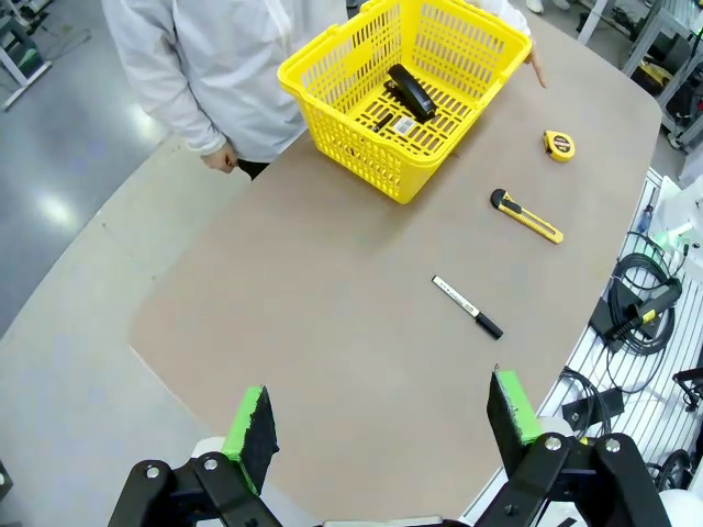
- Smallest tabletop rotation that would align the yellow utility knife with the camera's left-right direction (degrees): 37
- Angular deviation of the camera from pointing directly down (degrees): 19
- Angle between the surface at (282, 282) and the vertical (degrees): 90
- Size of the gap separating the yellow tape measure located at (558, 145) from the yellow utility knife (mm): 136
